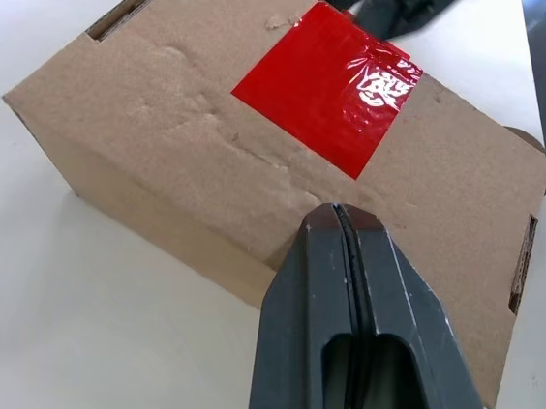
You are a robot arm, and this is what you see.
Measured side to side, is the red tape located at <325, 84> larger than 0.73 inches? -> yes
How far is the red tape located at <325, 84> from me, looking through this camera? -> 4.6 inches from the camera.
